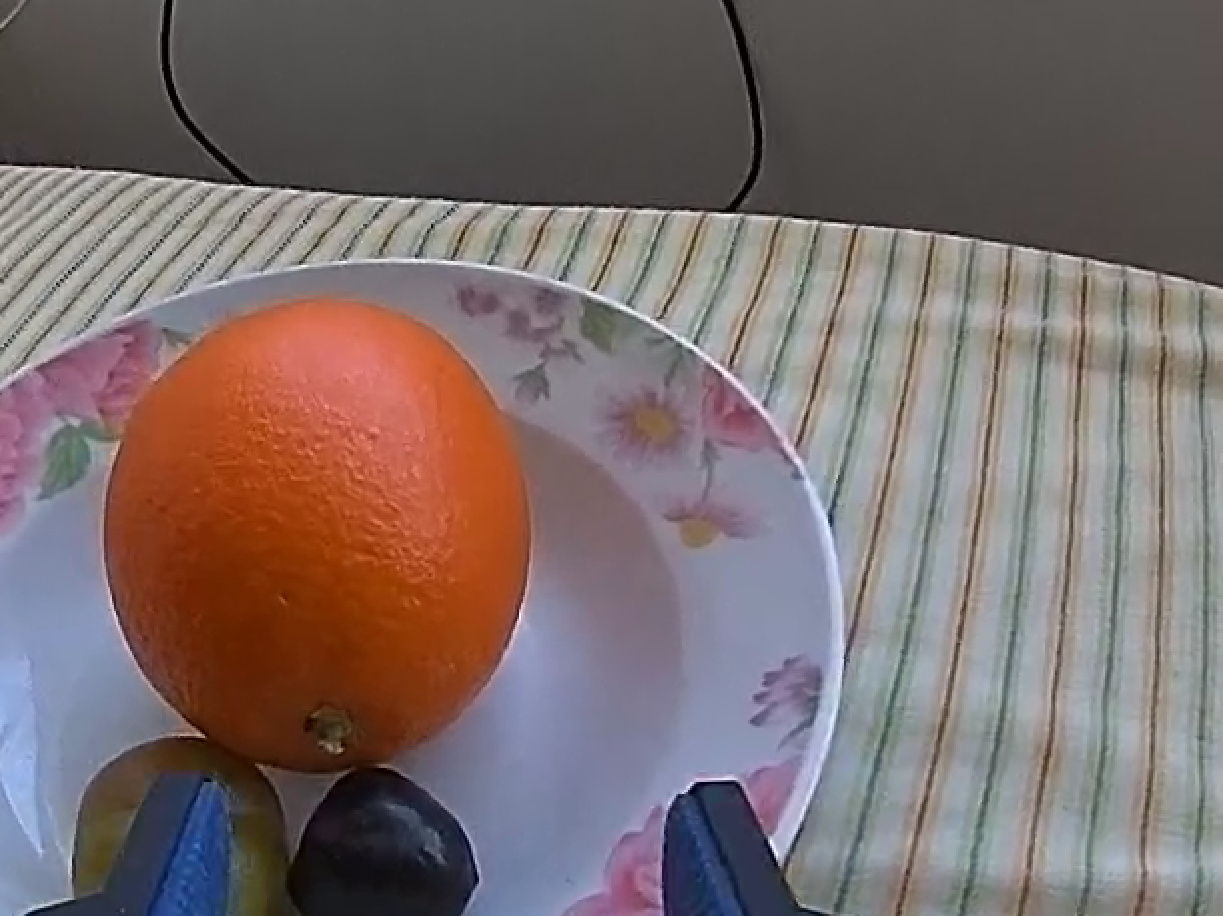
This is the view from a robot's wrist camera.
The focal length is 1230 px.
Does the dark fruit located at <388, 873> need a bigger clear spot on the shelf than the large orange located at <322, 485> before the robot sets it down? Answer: no
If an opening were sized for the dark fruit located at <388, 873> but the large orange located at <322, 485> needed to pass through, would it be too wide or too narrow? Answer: too narrow
